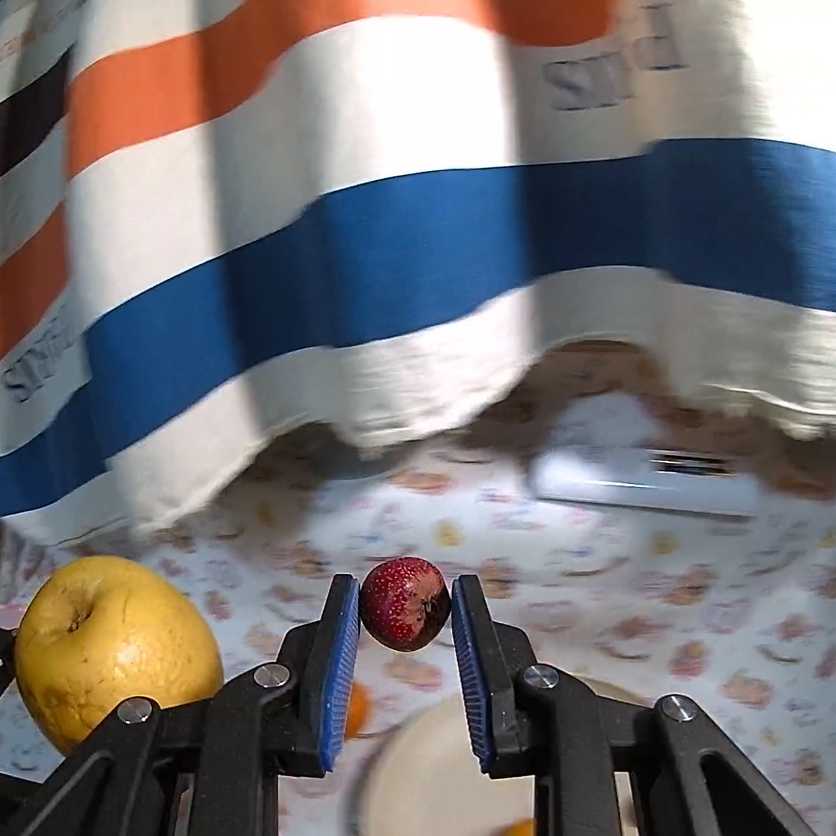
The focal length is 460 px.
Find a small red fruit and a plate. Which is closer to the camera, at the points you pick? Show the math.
Small red fruit: at (406, 602), depth ~ 11.6 cm
Plate: at (406, 789), depth ~ 22.7 cm
Depths: 11.6 < 22.7
Closer to the camera: small red fruit
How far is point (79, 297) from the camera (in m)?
0.173
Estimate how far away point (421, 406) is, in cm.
19.4
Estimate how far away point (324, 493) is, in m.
0.306
